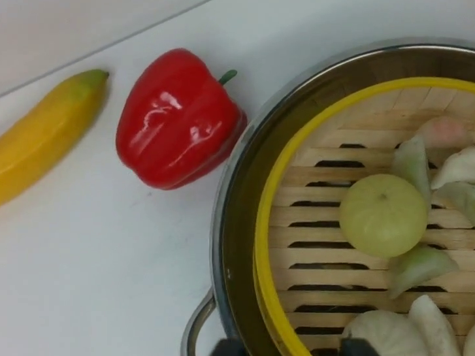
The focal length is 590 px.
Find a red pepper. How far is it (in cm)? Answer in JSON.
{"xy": [181, 120], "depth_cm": 38.2}
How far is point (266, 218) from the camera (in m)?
0.348
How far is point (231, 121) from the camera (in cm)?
39.3
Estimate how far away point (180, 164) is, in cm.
39.5
